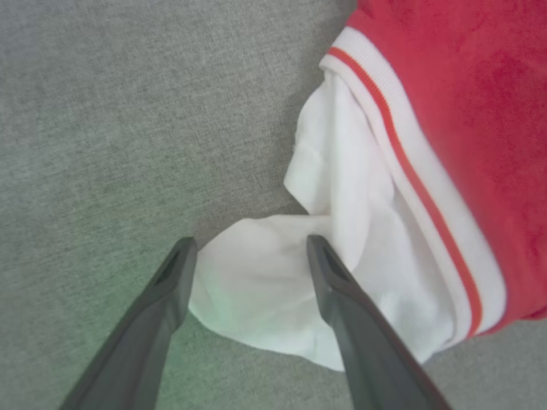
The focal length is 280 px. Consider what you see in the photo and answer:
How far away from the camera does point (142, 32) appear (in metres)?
0.132

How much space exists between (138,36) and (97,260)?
111 millimetres

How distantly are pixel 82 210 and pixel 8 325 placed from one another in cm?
6.2

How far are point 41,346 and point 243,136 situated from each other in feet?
0.443

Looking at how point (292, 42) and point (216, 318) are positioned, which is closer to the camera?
point (216, 318)

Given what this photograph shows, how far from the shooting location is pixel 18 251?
0.388 feet

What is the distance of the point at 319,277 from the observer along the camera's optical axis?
0.283 feet

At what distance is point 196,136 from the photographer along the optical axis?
0.436 ft

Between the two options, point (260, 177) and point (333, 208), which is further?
point (260, 177)

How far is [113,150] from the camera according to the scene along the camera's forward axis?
127mm

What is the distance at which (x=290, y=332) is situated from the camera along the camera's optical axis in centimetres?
10.9

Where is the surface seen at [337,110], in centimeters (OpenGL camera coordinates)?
(2.4, 3.7, -10.9)

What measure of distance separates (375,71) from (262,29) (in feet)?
0.226

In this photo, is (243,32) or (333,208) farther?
(243,32)

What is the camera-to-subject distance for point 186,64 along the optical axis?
135 millimetres

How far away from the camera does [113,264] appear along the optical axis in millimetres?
124

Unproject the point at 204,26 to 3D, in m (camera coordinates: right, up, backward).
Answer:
(-0.035, 0.091, -0.137)

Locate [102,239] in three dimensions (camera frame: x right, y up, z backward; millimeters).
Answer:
(-79, -16, -124)

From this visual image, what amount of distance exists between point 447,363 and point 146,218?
0.171 meters

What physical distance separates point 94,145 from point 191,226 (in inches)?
2.35

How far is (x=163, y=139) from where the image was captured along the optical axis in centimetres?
13.0
